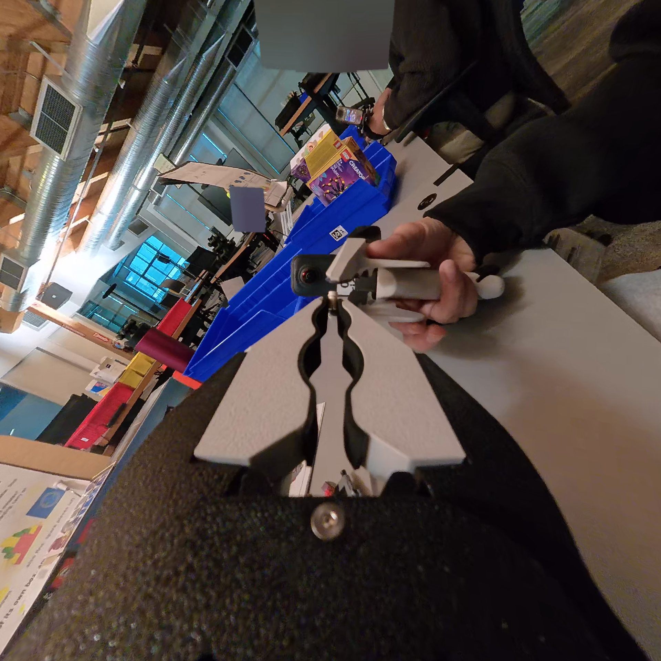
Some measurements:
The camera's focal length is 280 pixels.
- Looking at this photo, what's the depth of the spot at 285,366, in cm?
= 9.1
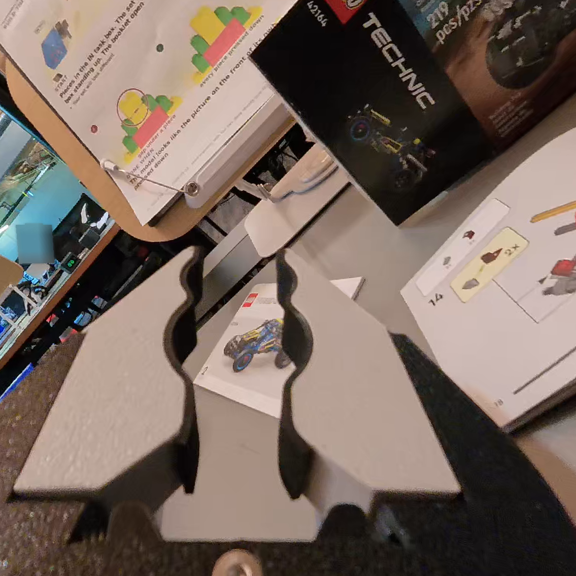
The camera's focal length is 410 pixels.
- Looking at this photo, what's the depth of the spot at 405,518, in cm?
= 6.2
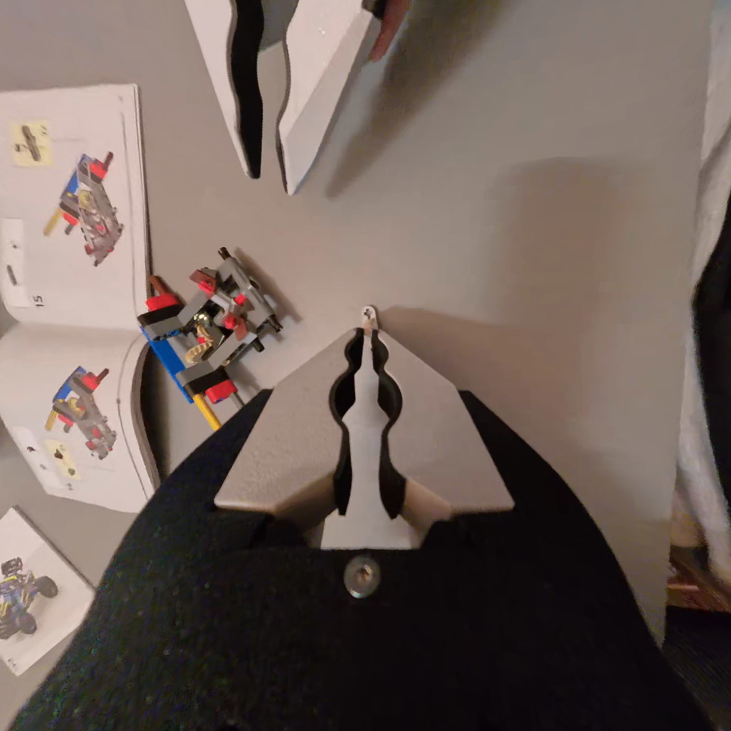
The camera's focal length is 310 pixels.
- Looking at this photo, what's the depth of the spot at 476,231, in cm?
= 15.6
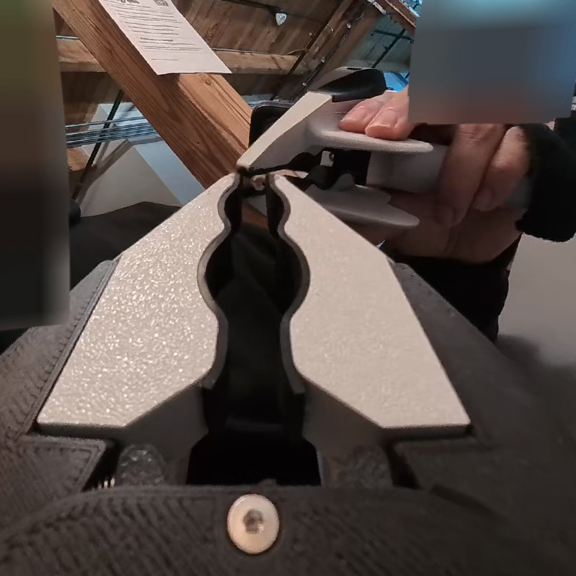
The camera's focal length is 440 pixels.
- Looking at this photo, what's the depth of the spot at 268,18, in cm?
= 429.2
